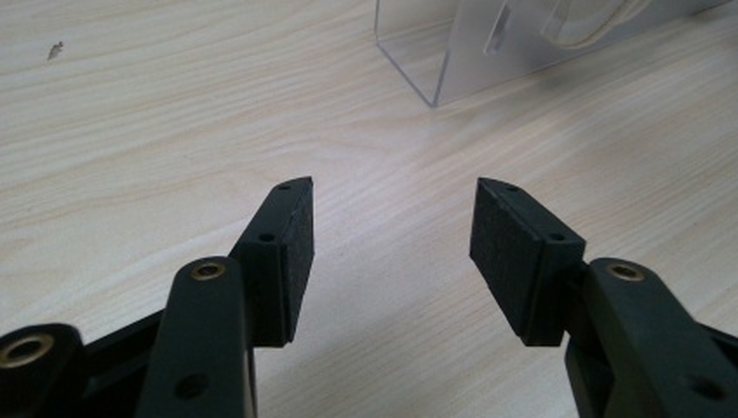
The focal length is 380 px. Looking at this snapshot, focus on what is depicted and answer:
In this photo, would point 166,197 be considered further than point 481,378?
Yes

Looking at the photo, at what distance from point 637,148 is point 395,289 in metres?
0.155

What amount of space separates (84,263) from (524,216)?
162 mm

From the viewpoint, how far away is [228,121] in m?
0.191

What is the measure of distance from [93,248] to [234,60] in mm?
125

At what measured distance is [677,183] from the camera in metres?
0.188

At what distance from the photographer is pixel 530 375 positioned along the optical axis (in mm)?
137

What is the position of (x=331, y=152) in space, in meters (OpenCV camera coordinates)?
(-0.018, -0.028, 0.185)

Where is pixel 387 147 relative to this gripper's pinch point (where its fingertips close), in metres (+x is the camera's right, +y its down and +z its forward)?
(0.004, -0.026, 0.081)

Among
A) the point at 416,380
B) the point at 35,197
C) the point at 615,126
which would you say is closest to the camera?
the point at 416,380

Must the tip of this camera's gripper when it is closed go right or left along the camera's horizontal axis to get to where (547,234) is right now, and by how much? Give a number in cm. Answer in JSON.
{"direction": "right", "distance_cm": 3.2}

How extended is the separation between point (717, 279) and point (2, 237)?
299 millimetres

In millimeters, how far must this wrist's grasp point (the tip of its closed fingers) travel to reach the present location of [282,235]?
38

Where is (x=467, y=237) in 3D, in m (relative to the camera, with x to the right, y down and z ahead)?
(0.043, 0.012, 0.165)

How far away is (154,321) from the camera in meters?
0.071

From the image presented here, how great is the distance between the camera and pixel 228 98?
20.0 cm

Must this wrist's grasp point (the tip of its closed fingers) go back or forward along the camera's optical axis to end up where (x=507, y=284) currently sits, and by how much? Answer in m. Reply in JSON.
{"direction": "back", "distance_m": 0.018}

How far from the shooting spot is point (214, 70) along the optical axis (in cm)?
21.0

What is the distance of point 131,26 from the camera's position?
0.740 ft

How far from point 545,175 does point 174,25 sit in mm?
231

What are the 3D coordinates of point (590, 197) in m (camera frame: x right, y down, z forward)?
(0.106, -0.006, 0.180)

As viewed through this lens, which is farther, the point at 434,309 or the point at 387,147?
the point at 387,147

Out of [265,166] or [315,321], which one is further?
[265,166]

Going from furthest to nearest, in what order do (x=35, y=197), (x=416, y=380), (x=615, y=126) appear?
1. (x=615, y=126)
2. (x=35, y=197)
3. (x=416, y=380)

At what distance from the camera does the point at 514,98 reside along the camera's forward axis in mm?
213

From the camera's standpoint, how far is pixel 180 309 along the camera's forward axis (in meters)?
0.063

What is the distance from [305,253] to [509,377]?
9.1cm
